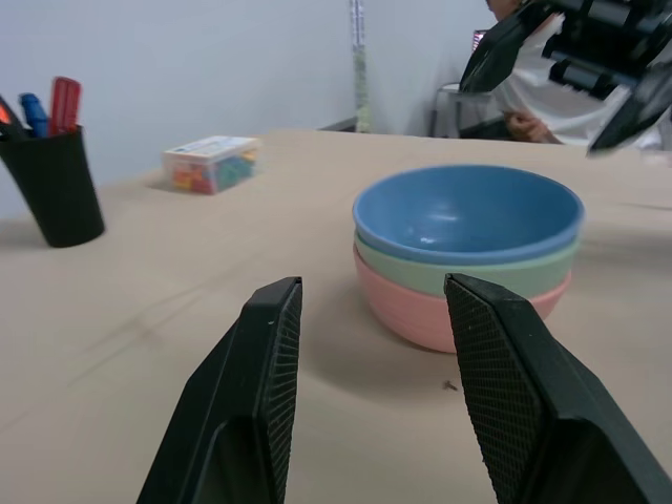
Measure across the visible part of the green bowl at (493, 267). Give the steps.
Actual size ≈ 10.9 cm
Opposite edges: (368, 264), (569, 269)
Size in pixels = √((569 − 368)² + (269 − 264)²) = 201 px
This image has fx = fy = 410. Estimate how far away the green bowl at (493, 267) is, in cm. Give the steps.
Depth = focal length × actual size / size in pixels = 410 × 10.9 / 201 = 22.2 cm
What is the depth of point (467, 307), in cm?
8.7
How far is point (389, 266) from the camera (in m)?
0.224
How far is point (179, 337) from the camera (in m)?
0.303
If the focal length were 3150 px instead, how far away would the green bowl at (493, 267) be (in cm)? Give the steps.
Depth = focal length × actual size / size in pixels = 3150 × 10.9 / 201 = 170.8 cm
